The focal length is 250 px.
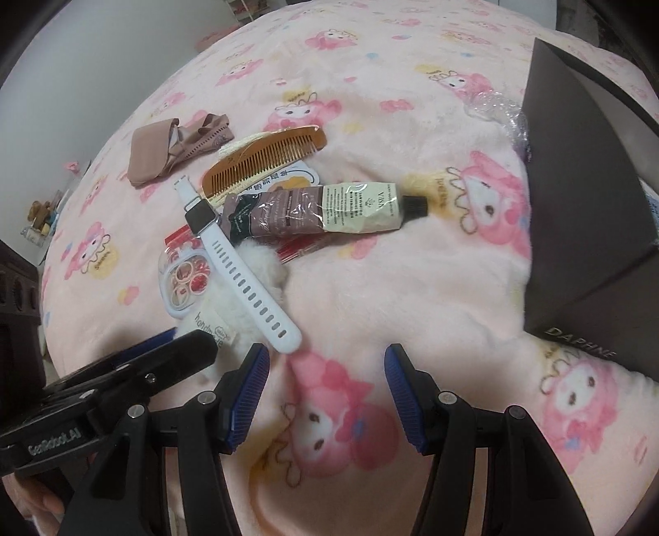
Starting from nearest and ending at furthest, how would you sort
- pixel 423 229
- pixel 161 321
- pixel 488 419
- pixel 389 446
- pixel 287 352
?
pixel 488 419 < pixel 389 446 < pixel 287 352 < pixel 423 229 < pixel 161 321

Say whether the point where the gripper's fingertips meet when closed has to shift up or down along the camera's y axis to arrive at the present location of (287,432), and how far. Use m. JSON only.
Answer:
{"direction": "down", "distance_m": 0.042}

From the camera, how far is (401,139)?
0.572 feet

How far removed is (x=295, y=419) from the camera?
0.392 ft

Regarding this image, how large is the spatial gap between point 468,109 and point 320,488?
1.016 feet

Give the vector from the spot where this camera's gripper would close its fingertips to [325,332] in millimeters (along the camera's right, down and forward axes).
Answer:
(-1, -11, 2)

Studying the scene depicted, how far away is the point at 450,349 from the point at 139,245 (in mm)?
275

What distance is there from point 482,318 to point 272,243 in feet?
0.434

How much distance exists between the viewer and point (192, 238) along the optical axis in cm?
18.6

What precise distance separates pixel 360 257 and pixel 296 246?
4.3 centimetres

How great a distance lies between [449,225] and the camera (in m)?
0.144

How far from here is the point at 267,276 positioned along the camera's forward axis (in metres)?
0.138

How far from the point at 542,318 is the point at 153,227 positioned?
319mm

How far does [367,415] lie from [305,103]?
28.1 centimetres

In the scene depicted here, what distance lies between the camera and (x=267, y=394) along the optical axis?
5.14 inches

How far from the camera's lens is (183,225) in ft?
0.667

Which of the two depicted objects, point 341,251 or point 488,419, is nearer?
point 488,419

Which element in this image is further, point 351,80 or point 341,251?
point 351,80

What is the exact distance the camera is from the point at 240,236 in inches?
6.37

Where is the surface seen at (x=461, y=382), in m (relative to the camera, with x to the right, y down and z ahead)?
(0.063, 0.046, 0.101)

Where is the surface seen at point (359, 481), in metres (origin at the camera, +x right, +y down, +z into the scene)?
(0.016, 0.094, 0.093)

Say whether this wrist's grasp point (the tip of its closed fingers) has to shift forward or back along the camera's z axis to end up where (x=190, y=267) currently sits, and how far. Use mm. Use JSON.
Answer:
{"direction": "forward", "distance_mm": 44}

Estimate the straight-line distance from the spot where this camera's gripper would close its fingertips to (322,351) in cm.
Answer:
0.3

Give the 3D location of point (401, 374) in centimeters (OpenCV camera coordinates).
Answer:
(2.9, 3.5, 9.1)

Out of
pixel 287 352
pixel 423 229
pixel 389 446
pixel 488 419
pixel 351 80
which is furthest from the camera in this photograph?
pixel 351 80

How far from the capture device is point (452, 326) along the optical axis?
11.5 cm

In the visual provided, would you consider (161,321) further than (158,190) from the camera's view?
No
